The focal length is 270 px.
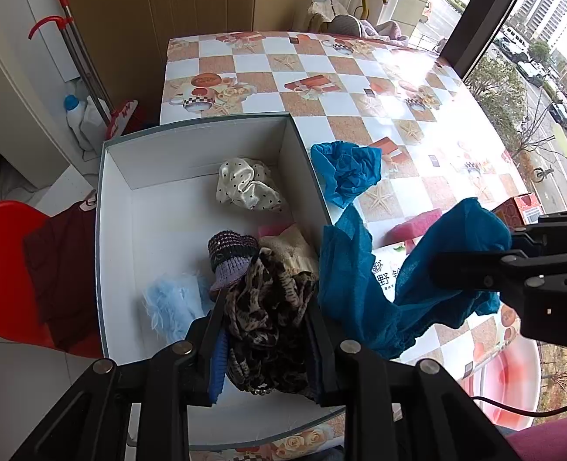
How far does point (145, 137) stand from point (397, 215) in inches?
13.20

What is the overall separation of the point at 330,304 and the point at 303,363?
0.088 ft

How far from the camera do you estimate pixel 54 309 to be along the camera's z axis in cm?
42.3

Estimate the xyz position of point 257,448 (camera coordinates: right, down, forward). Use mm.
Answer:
(-23, 235, 219)

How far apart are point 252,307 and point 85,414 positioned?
0.065 meters

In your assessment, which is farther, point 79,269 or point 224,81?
point 79,269

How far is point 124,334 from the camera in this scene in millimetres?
202

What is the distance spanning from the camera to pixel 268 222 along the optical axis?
321 millimetres

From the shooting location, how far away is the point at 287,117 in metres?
0.270

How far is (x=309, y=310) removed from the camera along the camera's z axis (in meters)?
0.098

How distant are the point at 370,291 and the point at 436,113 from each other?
21.73 inches

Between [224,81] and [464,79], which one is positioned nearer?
[224,81]

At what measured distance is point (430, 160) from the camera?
1.358ft

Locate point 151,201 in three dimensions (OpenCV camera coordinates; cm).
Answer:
(-16.5, -3.6, 30.7)

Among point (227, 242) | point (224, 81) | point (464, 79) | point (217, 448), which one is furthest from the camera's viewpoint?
point (464, 79)

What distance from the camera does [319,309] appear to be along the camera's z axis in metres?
0.098

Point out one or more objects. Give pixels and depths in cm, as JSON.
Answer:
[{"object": "leopard-print cloth", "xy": [268, 316], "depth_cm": 8.9}, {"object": "beige cloth", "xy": [290, 252], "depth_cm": 23.7}, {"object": "open white box", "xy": [115, 237], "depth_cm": 23.1}, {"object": "cream polka-dot scrunchie", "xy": [248, 187], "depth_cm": 27.5}]

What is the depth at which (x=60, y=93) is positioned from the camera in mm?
673
